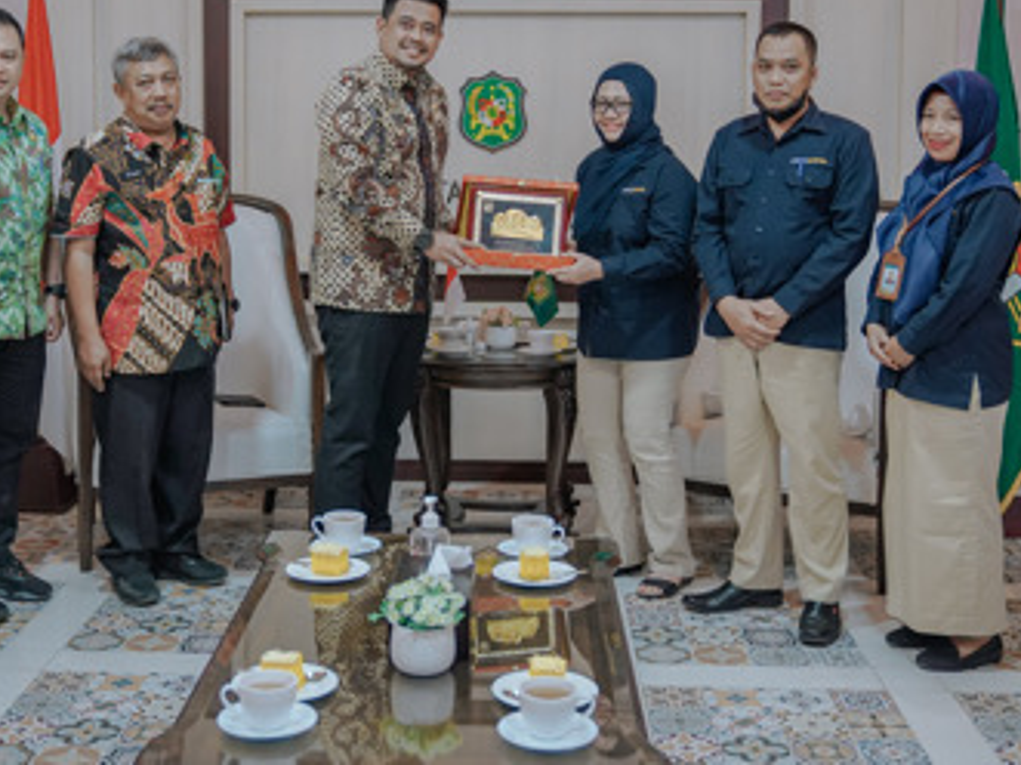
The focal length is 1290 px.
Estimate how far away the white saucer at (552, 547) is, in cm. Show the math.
Edge pixels: (496, 548), (571, 549)
Physical span ≈ 15.3 cm
Span in pixels = √((571 − 496)² + (549 − 548)²) = 75 px
Depth = focal length × physical span ÷ span in pixels = 1290 × 15.3 ÷ 75 = 263.2 cm
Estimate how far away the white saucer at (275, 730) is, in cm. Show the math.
Edge pixels: (216, 723), (318, 721)
Physical span ≈ 14.4 cm
Span in pixels = √((318 − 216)² + (723 − 721)²) = 102 px
Depth = focal length × physical span ÷ span in pixels = 1290 × 14.4 ÷ 102 = 182.1 cm
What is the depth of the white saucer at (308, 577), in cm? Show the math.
Edge pixels: (284, 570), (371, 571)
Physical span ≈ 17.1 cm
Span in pixels = √((371 − 284)² + (571 − 570)²) = 87 px
Depth = focal length × physical span ÷ span in pixels = 1290 × 17.1 ÷ 87 = 253.6 cm
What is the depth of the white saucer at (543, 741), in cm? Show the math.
Edge pixels: (496, 732), (598, 735)
Physical span ≈ 14.2 cm
Span in pixels = √((598 − 496)² + (735 − 732)²) = 102 px
Depth = focal length × physical span ÷ span in pixels = 1290 × 14.2 ÷ 102 = 179.6 cm
